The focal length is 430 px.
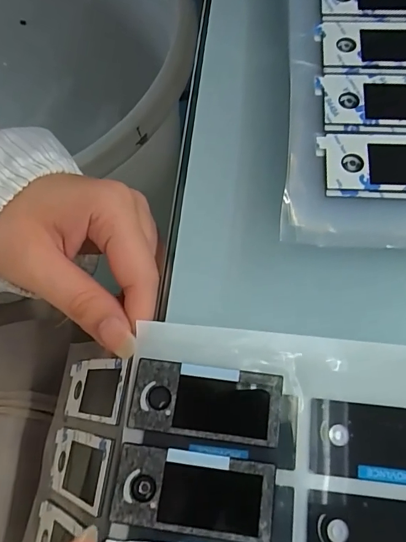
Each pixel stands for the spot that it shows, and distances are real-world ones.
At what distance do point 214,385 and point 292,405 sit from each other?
0.105 feet

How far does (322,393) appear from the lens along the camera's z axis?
0.17 metres

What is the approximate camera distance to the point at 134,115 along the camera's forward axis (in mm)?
464

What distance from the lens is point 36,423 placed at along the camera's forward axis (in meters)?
0.28

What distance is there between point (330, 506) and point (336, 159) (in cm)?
13.7

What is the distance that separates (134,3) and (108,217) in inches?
22.69

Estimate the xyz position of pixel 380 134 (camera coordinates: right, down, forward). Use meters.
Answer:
(0.078, -0.060, 0.183)

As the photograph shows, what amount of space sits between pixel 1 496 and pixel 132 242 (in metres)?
0.17

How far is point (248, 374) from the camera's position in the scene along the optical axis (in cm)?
17.4

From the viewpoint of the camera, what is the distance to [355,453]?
6.44 inches

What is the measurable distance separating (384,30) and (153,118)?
0.31 m

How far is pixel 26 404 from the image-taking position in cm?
28.1

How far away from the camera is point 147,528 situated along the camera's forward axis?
6.25 inches

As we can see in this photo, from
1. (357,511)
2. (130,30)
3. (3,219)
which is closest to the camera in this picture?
(357,511)

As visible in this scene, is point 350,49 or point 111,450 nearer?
point 111,450

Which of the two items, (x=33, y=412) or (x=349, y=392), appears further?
(x=33, y=412)

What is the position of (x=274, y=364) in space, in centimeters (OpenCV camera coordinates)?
(2.9, 3.8, 17.4)

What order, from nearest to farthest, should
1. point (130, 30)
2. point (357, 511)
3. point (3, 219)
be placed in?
1. point (357, 511)
2. point (3, 219)
3. point (130, 30)

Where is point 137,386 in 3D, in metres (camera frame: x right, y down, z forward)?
(-0.026, 0.047, 0.176)

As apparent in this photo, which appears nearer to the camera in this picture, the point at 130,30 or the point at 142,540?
the point at 142,540

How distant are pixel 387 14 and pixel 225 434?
0.21 meters

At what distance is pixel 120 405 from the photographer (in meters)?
0.18

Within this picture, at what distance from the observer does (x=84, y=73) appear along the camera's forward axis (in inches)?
32.37
